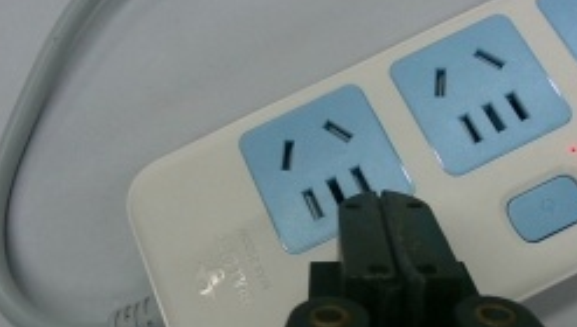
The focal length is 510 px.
Input: Which is closer to where the photo was taken from, the spot at (141, 66) or the spot at (526, 10)?
Output: spot at (526, 10)
Input: What distance is the spot at (54, 218) from the camera at in centimeters? Leave out the unit.
Output: 16.8
Input: depth of the power strip at pixel (475, 138)
Report lengths in centimeters. Leave out the unit.
Output: 11.8
Input: How much further from the lens than the spot at (510, 159) is the spot at (17, 323) in centimeters? Leave out the unit.
Output: 3.0
Input: Which is the more distant of the spot at (529, 286) and the spot at (99, 314)?
Output: spot at (99, 314)
Input: What distance is there between the power strip at pixel (475, 138) and the spot at (99, 314) in centimeters? Leave out the unit.
Output: 11.8
